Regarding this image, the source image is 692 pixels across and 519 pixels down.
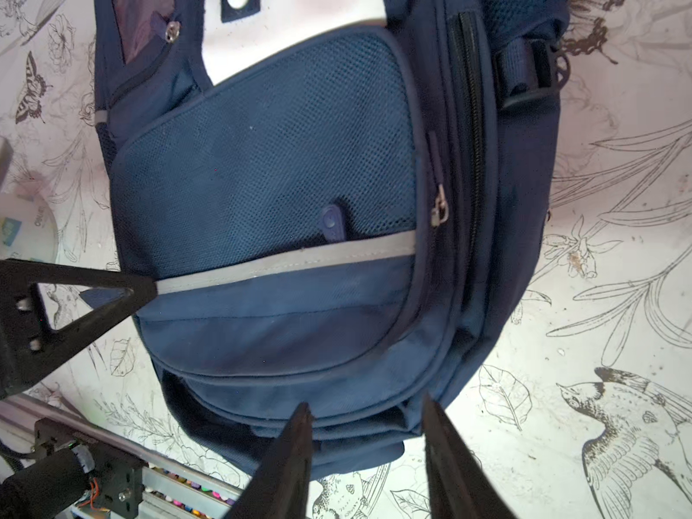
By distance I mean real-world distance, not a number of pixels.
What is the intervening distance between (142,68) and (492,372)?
32.3 centimetres

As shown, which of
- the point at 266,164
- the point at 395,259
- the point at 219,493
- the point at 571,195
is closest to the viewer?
the point at 395,259

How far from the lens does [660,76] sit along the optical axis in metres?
0.164

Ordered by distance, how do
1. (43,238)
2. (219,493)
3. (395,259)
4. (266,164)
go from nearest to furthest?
(395,259) < (266,164) < (219,493) < (43,238)

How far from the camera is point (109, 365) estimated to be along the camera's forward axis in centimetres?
38.9

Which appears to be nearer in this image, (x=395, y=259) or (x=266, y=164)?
(x=395, y=259)

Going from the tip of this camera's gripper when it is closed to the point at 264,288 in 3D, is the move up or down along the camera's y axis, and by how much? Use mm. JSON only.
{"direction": "up", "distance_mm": 34}

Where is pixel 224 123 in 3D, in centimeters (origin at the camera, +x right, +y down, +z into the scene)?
(-6.6, -7.0, 16.5)

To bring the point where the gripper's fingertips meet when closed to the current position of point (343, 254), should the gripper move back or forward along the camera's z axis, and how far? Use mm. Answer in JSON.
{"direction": "forward", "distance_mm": 39}

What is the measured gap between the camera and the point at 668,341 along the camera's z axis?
0.566ft

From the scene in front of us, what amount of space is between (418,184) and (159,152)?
17.2 cm

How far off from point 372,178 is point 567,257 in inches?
6.18

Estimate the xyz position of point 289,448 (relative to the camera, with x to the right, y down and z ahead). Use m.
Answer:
(-0.014, 0.044, 0.076)

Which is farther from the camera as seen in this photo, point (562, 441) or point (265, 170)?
point (562, 441)

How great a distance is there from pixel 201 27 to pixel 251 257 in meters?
0.128

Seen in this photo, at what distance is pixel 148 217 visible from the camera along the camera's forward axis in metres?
0.210

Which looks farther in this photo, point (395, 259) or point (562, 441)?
point (562, 441)

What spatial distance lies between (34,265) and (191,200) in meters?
0.083

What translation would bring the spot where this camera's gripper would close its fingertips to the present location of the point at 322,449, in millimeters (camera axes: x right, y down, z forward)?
(-19, 56, 81)

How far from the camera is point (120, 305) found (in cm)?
19.6

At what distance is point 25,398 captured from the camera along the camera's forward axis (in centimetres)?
47.0

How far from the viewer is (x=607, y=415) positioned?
188 mm

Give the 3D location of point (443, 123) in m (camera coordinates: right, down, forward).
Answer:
(0.045, -0.058, 0.129)

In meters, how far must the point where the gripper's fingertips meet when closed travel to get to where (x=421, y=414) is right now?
0.077

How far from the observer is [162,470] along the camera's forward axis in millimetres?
368

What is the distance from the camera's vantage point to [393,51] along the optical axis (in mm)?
117

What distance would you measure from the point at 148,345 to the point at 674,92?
36.8 cm
